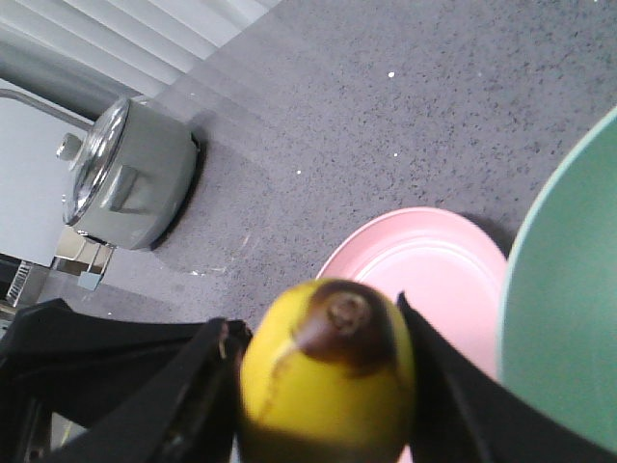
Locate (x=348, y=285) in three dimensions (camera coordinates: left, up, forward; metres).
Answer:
(-0.008, -0.012, 0.087)

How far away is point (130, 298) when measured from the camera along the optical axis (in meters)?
0.835

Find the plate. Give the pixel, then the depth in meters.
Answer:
[424, 261], 0.340 meters

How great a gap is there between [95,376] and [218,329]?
7.2 cm

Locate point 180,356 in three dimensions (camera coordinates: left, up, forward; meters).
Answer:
(0.024, -0.027, 0.094)

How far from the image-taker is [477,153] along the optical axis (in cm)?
35.0

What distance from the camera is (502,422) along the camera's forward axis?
6.9cm

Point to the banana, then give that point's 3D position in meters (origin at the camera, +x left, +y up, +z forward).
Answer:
(327, 387), at (-0.004, -0.027, 0.078)

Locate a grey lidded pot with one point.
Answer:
(125, 182)

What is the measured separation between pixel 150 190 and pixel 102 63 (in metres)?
0.638

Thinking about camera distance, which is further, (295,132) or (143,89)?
(143,89)

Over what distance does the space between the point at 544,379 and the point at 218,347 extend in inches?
5.40

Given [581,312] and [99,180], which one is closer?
[581,312]

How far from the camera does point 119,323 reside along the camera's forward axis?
0.526 ft

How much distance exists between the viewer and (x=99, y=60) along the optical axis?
119.9cm

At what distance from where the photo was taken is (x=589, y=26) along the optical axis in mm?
319

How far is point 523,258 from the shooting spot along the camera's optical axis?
186 mm

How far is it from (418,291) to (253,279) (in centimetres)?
24.2

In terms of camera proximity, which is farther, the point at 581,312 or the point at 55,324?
the point at 581,312

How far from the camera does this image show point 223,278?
1.939 ft
